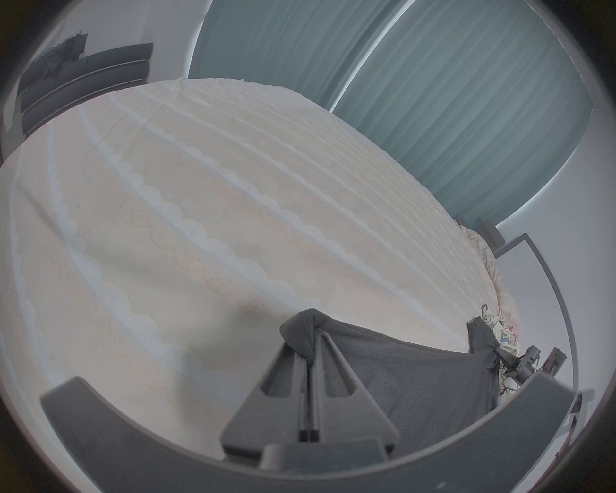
### Which has the larger depth value, the spot at pixel 304,195 or the spot at pixel 276,128?
A) the spot at pixel 304,195 B) the spot at pixel 276,128
B

### in the picture how much farther away the spot at pixel 414,137 is than the spot at pixel 248,138
A) 1359 mm B) 730 mm
B

### Estimate how far the spot at pixel 248,138 lies from the spot at pixel 394,289 in the physical scene.
A) 313 mm B) 169 mm C) 579 mm
A

### Guess how far the spot at pixel 236,259 is from the lens.
A) 125 mm B) 452 mm C) 238 mm
A

### Which is the more faraway one, the spot at pixel 394,289 or the spot at pixel 192,341?
A) the spot at pixel 394,289 B) the spot at pixel 192,341
A

